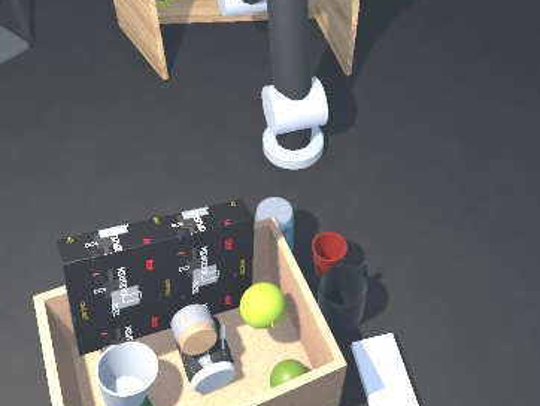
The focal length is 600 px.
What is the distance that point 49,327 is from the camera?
0.982m

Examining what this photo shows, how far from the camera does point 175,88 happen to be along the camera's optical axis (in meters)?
1.555

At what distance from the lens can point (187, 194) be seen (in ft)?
4.410

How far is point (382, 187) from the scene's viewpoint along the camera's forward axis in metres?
1.350

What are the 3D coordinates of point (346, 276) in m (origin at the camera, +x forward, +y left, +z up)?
(1.143, -0.146, -0.139)

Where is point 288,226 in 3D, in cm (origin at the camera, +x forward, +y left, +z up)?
(114.5, -3.7, -4.3)

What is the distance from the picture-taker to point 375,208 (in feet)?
4.312

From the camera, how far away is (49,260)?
4.095 feet

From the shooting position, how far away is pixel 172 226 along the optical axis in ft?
3.083

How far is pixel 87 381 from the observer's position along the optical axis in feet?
3.592

